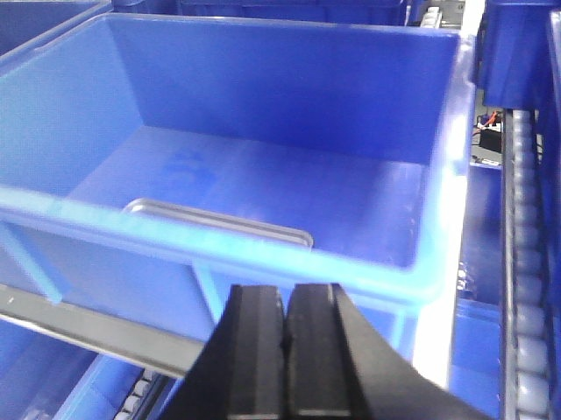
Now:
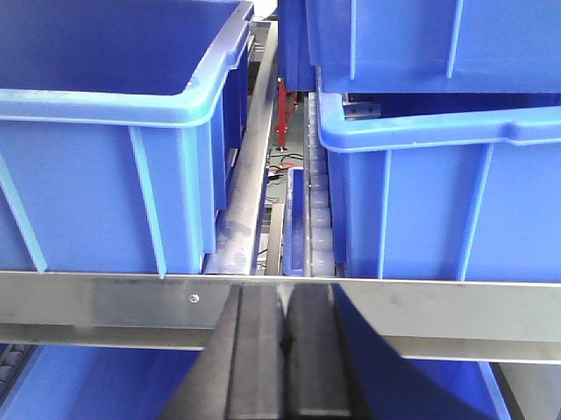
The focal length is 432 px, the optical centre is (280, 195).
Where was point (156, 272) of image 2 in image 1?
hidden
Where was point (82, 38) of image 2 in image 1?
[271, 70]
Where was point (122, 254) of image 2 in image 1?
hidden
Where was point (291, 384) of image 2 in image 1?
on the gripper
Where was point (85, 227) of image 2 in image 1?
hidden
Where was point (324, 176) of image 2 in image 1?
[538, 253]
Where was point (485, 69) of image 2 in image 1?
out of view
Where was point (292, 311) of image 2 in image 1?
on the gripper
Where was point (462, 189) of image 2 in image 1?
out of view
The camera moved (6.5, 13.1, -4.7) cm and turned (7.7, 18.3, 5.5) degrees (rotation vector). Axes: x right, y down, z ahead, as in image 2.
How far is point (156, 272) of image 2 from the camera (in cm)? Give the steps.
Same point in image 1: hidden, so can't triangulate
Depth by eye ≈ 36.2 cm
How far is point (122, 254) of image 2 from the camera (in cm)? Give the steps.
Same point in image 1: hidden, so can't triangulate
Depth by eye ≈ 35.0 cm
